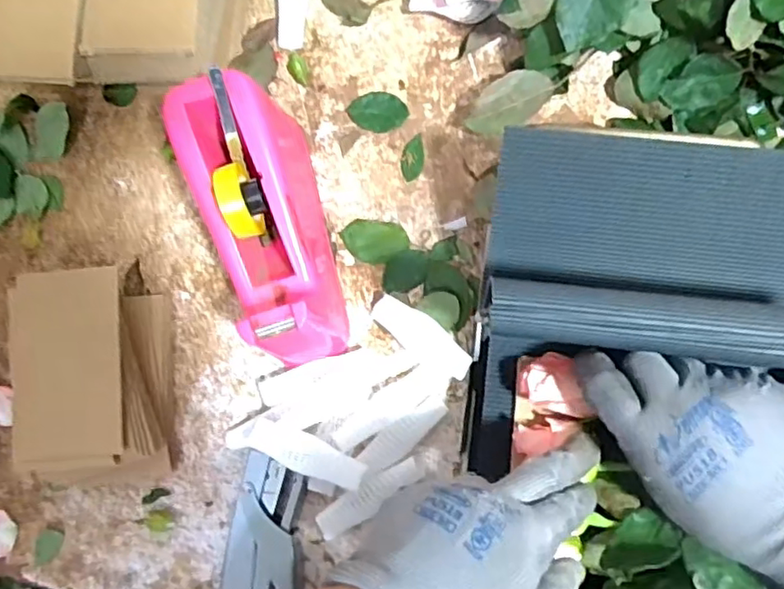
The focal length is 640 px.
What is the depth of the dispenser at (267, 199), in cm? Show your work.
Opposite edges: (213, 68), (319, 359)
Physical size ≈ 22.7 cm
Apparent size = √((319 - 213)² + (359 - 68)²) = 310 px
Depth = focal length · physical size / apparent size = 640 · 22.7 / 310 = 46.9 cm
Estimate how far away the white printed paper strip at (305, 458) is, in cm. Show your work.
Opposite edges: (234, 428), (364, 475)
Physical size ≈ 10.5 cm
Apparent size = √((364 - 234)² + (475 - 428)²) = 138 px
Depth = focal length · physical size / apparent size = 640 · 10.5 / 138 = 48.7 cm
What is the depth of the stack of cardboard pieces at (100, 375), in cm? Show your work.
Opposite edges: (94, 266), (93, 485)
Physical size ≈ 16.8 cm
Apparent size = √((94 - 93)² + (485 - 266)²) = 219 px
Depth = focal length · physical size / apparent size = 640 · 16.8 / 219 = 49.1 cm
